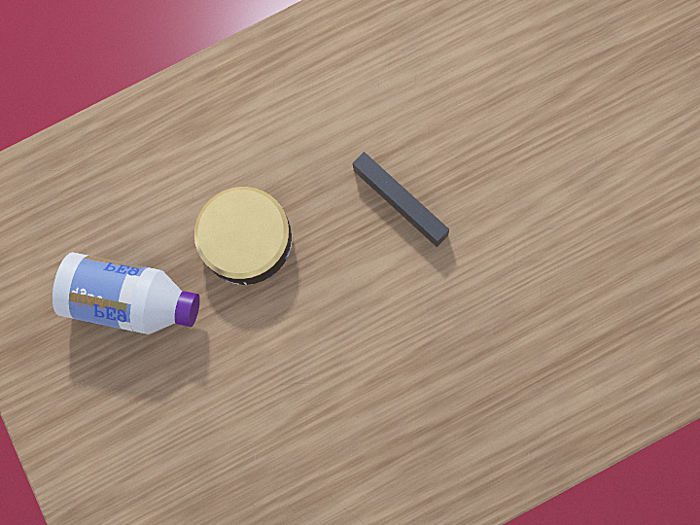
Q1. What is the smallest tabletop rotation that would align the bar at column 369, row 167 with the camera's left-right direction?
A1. 44 deg

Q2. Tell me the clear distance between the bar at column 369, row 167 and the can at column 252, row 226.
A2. 7.6 cm

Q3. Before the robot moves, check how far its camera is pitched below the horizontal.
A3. 77 deg

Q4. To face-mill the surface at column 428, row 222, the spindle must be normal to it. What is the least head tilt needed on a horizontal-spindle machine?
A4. 90 deg

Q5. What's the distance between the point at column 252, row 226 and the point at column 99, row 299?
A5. 14.6 cm

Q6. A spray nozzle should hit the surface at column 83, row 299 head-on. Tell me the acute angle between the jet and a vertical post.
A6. 29 deg

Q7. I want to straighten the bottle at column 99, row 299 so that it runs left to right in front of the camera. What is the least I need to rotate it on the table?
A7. 12 deg

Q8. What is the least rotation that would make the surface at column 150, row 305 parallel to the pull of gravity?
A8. 53 deg

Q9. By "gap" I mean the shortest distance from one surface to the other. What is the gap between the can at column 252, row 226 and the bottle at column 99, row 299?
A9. 2.4 cm

